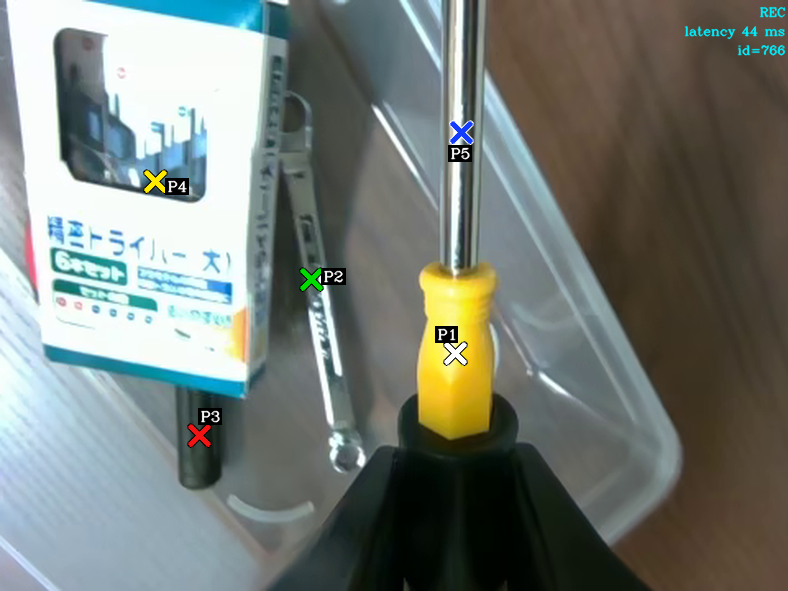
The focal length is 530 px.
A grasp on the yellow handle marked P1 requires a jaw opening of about 0.4 in.
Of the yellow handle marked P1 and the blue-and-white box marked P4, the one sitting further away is the blue-and-white box.
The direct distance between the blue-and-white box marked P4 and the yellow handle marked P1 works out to 5.4 in.
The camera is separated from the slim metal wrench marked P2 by 9.3 in.
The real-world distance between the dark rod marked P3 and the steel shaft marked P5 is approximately 8.0 in.
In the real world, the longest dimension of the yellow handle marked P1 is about 1.0 in.
